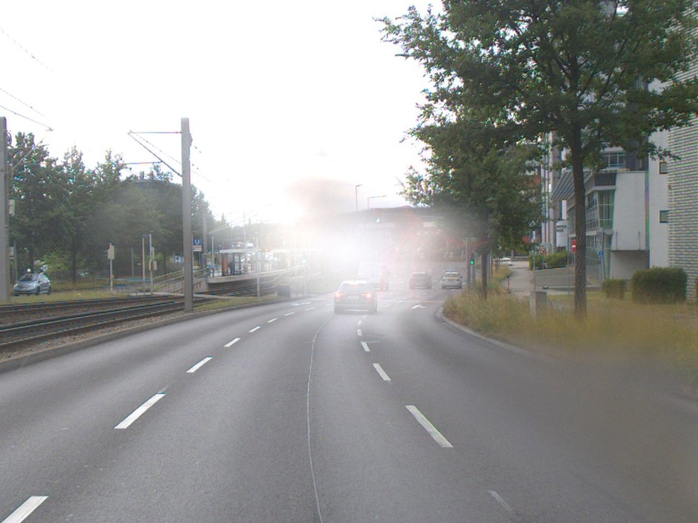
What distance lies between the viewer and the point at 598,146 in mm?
21328

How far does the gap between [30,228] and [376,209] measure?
29.9 metres

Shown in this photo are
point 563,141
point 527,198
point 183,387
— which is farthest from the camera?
point 527,198

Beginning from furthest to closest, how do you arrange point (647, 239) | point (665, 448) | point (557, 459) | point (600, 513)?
point (647, 239)
point (665, 448)
point (557, 459)
point (600, 513)

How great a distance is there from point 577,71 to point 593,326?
6806 mm

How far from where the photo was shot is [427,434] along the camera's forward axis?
9.52 meters

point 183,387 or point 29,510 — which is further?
point 183,387

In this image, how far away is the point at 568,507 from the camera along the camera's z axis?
256 inches

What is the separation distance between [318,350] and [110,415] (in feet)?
33.2

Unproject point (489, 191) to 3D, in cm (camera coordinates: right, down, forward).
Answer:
(528, -251, 3570)

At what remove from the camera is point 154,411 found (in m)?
10.7

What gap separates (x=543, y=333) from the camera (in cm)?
2031

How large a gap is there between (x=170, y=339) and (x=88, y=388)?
418 inches

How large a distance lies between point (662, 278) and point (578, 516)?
33.7m

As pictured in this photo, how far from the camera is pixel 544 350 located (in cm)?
1902

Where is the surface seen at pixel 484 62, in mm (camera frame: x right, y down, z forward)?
(2846, -4020, 20164)

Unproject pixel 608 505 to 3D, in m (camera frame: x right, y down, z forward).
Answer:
(1.78, 1.60, 6.53)

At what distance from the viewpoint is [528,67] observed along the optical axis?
23.9 metres

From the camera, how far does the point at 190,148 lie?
127 feet

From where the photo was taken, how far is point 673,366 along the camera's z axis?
525 inches

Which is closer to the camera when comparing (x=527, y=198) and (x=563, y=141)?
(x=563, y=141)

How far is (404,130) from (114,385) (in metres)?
10.6

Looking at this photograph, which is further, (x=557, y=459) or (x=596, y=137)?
(x=596, y=137)
